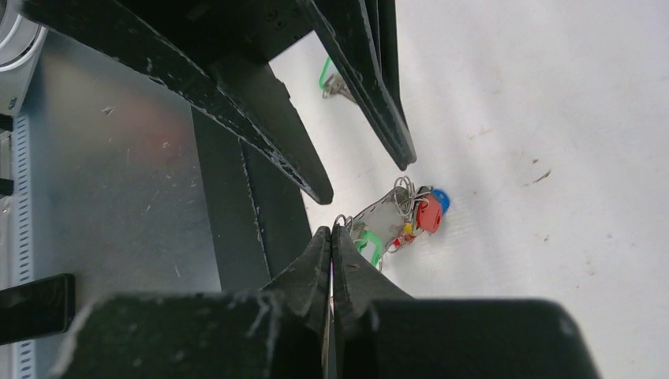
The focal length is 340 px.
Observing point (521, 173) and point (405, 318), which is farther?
point (521, 173)

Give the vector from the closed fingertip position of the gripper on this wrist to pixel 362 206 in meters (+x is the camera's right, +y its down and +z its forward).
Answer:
(0.030, -0.003, 0.214)

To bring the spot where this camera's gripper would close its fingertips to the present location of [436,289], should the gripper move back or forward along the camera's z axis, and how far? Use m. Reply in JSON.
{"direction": "forward", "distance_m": 0.176}

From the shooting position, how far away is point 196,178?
0.445 m

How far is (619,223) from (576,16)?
0.201 metres

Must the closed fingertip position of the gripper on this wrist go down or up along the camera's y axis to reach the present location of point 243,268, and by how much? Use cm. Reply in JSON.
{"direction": "down", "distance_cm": 7.1}

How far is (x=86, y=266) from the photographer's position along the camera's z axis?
1.589 ft

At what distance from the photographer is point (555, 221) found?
302 millimetres

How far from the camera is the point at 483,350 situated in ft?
0.098

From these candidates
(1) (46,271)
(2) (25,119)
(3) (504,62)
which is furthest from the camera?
(2) (25,119)

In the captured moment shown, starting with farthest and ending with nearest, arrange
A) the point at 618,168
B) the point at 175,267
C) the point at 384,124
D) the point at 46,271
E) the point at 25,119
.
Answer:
the point at 25,119 > the point at 46,271 > the point at 175,267 > the point at 618,168 > the point at 384,124

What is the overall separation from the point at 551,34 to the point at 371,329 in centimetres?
40.2

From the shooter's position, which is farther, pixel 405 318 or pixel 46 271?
pixel 46 271

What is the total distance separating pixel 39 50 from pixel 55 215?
0.995 feet

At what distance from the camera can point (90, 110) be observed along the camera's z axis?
540mm

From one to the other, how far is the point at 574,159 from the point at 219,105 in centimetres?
31.6

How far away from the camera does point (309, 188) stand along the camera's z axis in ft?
0.491

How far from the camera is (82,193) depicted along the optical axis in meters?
0.513

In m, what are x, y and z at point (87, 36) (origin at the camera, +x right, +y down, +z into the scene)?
(-0.074, -0.046, 0.100)

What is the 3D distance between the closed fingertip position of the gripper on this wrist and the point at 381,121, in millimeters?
52

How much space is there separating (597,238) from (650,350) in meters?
0.090

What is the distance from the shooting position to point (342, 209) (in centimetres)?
37.0

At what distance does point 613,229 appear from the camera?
287 millimetres

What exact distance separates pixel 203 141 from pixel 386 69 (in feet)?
1.204

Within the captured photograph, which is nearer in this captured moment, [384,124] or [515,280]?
[384,124]

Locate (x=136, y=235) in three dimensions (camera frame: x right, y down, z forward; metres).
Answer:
(-0.272, 0.059, 0.463)

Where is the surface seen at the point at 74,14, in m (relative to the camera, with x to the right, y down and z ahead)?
(-0.073, -0.050, 0.095)
